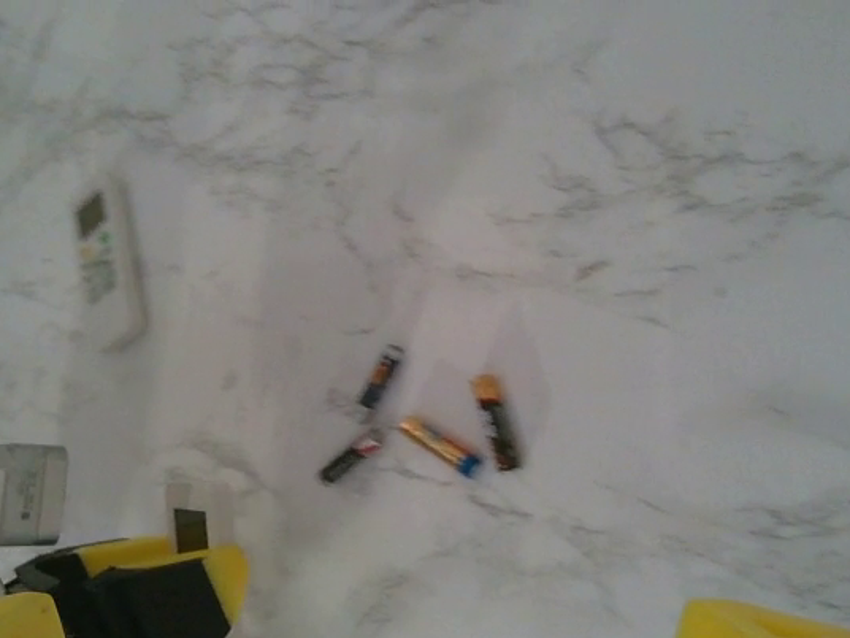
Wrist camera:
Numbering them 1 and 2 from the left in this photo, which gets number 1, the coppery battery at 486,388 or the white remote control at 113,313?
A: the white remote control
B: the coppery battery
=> A
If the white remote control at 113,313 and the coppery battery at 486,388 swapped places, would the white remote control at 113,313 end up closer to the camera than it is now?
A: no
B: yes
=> B
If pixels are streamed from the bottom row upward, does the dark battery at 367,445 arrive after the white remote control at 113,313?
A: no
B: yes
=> A
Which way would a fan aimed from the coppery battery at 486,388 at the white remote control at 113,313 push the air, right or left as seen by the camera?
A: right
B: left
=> B
